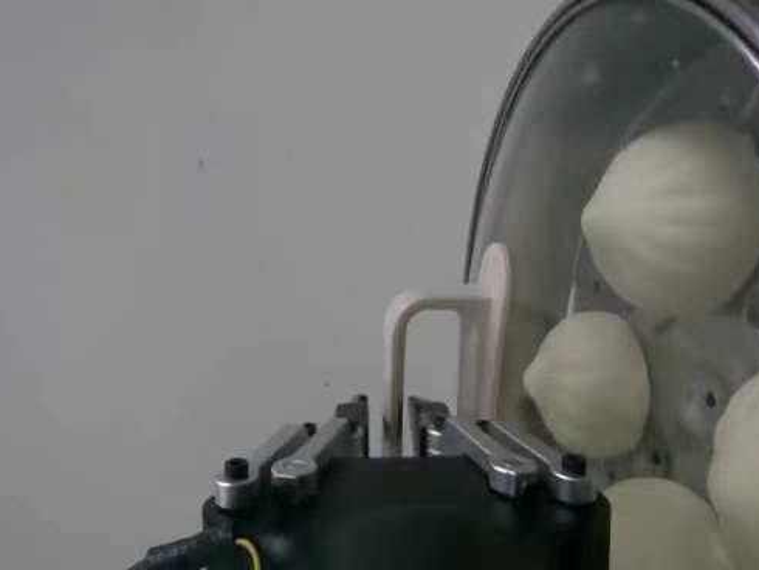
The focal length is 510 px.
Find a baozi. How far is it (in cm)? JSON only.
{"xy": [587, 383], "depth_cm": 24.7}
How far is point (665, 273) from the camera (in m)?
0.197
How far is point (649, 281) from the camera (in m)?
0.203
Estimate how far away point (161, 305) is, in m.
0.531
